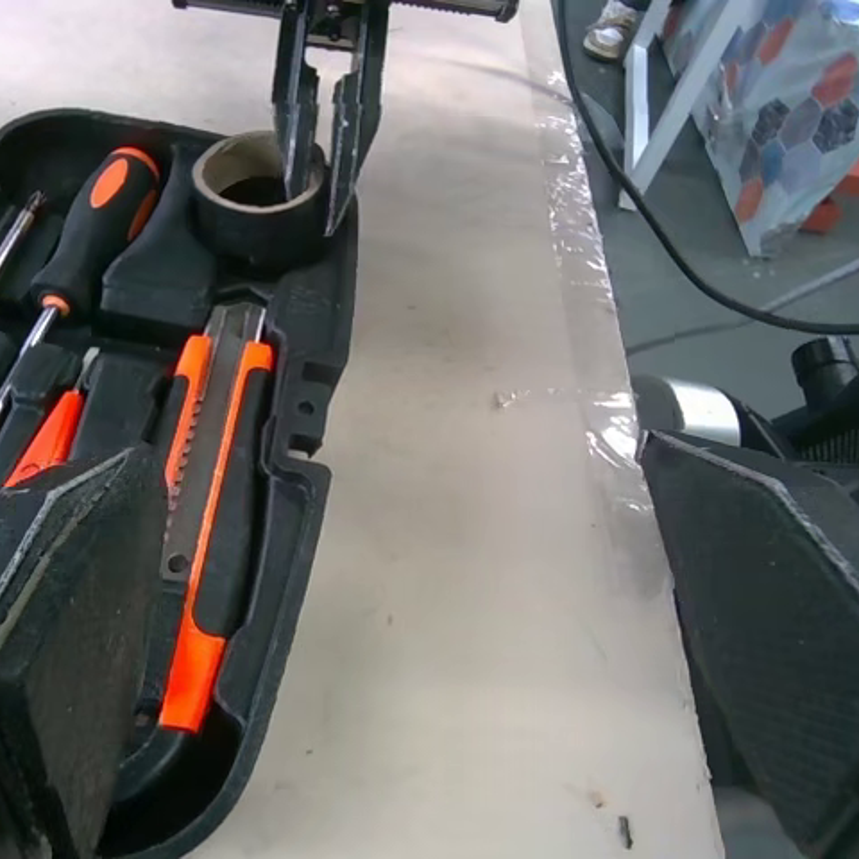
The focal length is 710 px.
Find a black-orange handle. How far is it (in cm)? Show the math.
Location: (110, 210)
Endpoints: (69, 213), (123, 248)
Size in pixels = sqrt((123 - 69)^2 + (248 - 213)^2) = 64 px
Physical size ≈ 2.2 cm
Depth = focal length * physical size / size in pixels = 710 * 2.2 / 64 = 24.4 cm
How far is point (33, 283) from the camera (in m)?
0.222
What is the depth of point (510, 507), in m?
0.218
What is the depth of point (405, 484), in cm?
21.6
